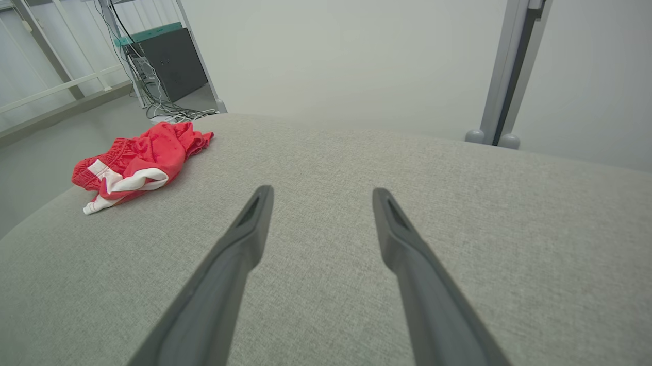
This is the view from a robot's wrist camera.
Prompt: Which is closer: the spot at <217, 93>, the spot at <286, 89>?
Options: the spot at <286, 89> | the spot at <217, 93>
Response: the spot at <286, 89>

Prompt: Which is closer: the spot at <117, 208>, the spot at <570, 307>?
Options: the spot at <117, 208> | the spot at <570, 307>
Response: the spot at <570, 307>

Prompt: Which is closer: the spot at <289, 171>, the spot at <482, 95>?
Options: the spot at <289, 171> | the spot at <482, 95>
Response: the spot at <289, 171>

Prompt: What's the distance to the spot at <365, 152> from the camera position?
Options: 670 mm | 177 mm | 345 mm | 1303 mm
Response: 345 mm

